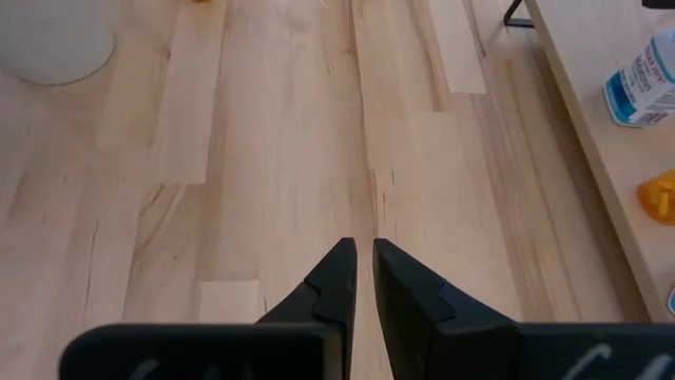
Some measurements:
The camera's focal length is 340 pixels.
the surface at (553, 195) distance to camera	32 cm
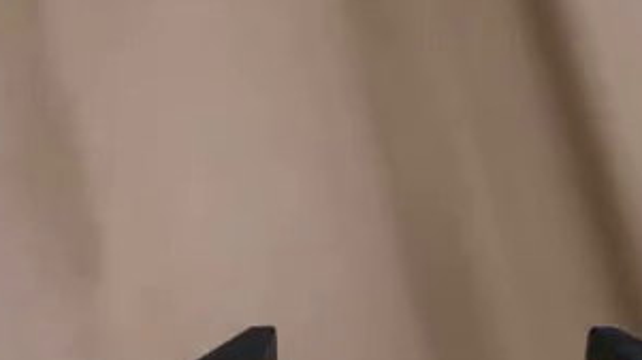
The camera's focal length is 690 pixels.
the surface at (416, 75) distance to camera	29 cm
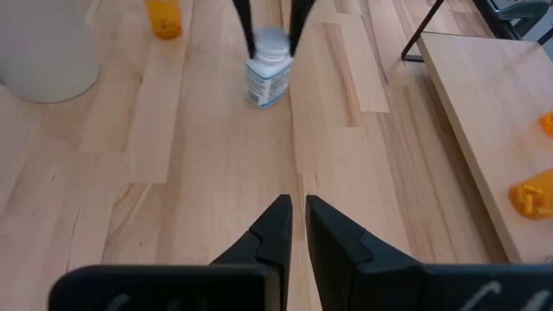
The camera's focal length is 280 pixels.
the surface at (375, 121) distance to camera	37 cm
